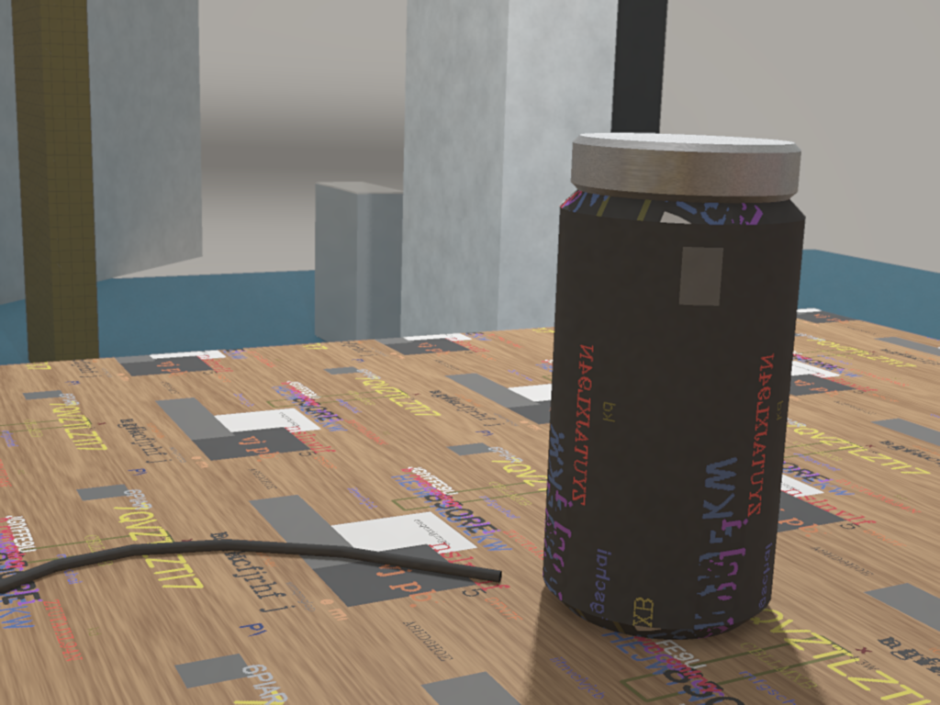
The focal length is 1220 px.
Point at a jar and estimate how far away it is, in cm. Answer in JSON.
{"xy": [671, 380], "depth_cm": 32.0}
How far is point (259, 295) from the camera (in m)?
4.609
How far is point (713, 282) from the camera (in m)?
0.315
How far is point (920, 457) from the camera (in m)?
0.523
